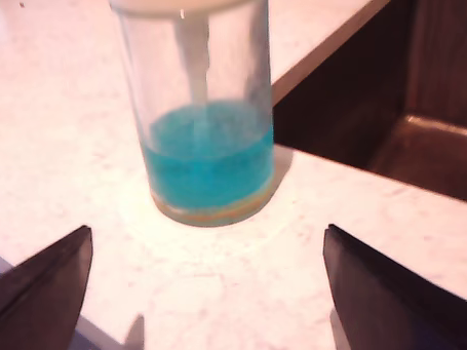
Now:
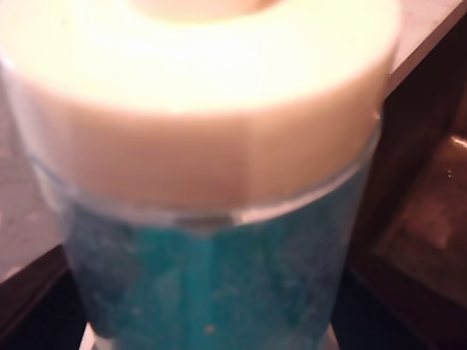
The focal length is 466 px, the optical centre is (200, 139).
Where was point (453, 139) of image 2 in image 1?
[408, 117]
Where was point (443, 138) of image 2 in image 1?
[399, 117]
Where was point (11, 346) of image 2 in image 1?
on the gripper
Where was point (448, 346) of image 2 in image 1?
on the gripper
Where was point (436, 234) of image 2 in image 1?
hidden
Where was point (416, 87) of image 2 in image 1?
[357, 66]
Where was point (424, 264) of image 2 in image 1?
hidden
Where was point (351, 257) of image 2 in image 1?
on the gripper
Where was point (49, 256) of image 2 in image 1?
on the gripper
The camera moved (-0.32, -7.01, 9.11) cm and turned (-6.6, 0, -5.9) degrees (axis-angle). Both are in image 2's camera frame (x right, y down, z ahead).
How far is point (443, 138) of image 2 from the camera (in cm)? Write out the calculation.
In image 1: (399, 117)
Lens distortion: small
Without the rotation = (399, 117) rotated by (6.6, 0, 5.9) degrees = (405, 84)
Shift in y = 84 - 138 = -54 px
Pixels from centre = 84 - 139 = -55 px
Depth = (focal length × move down - pixels from centre × move ahead) / shift = (466 × (-7.01) - (-55) × 9.11) / (-54) = (-3266.66 - (-501.05)) / (-54) = -2765.61 / (-54) = 51.2 cm
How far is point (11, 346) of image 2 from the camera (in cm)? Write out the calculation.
In image 1: it moves with the camera, so can't triangulate
Estimated depth ≈ 8.2 cm
